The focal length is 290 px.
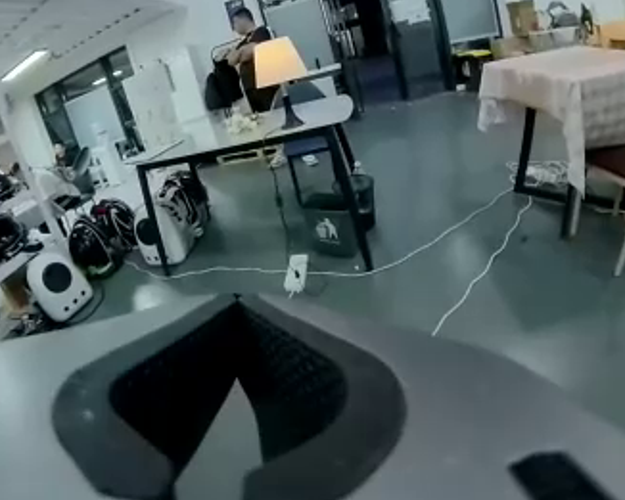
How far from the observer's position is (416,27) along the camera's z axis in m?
3.331

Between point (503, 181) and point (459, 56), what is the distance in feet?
9.533

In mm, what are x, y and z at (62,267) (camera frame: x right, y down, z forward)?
(-1408, 204, 1343)

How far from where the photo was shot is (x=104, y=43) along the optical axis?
10.546 ft

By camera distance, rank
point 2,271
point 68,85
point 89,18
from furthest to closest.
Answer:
point 68,85 → point 89,18 → point 2,271

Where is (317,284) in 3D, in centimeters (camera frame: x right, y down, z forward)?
(2.4, 16.3, 144.6)

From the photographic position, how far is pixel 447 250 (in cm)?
144.3

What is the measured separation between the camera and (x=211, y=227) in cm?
208.8

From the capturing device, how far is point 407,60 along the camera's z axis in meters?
3.627

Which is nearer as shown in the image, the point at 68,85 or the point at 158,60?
the point at 158,60

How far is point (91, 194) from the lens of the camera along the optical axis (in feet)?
10.176

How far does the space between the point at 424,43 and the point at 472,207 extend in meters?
3.255

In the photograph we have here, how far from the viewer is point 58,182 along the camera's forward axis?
2565 millimetres

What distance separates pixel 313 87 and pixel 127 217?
1.721 meters

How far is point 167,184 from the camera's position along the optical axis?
187.9 centimetres

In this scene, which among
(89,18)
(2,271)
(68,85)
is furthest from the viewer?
(68,85)

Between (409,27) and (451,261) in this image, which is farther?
(409,27)

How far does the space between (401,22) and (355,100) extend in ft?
4.411

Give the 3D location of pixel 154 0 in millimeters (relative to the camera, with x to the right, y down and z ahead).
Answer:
(-1877, -3040, 2343)

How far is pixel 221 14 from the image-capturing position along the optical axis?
3043 mm

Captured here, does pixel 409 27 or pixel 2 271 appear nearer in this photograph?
pixel 2 271

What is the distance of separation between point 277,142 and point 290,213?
3.007 ft

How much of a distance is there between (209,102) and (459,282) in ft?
12.208
